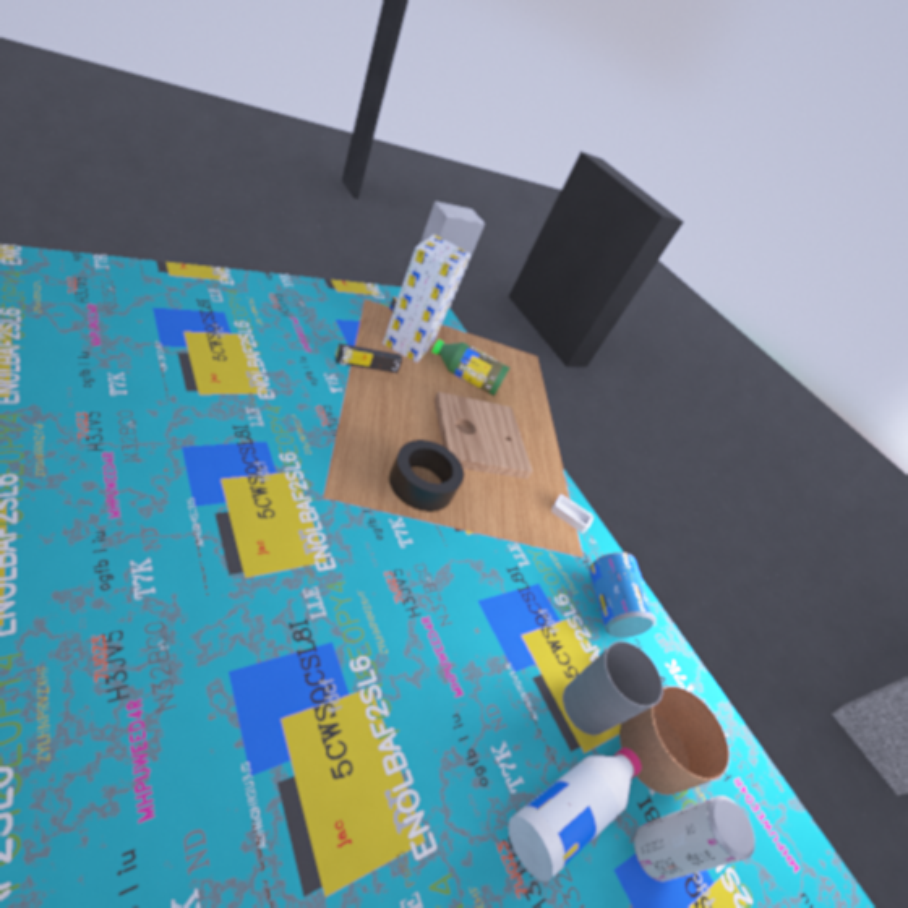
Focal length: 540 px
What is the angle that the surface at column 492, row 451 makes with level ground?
approx. 0°
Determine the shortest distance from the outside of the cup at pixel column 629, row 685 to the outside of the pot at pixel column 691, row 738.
approx. 1 centimeter
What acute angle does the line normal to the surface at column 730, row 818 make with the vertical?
approx. 0°
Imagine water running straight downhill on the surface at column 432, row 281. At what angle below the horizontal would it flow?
approx. 90°
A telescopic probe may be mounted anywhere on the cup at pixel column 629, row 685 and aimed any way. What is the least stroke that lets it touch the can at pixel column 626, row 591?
approx. 8 centimeters
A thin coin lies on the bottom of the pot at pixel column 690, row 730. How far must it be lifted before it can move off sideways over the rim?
approx. 7 centimeters
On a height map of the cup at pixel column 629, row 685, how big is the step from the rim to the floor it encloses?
approx. 10 centimeters
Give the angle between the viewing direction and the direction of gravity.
approx. 50°
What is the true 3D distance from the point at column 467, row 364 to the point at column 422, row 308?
approx. 14 centimeters
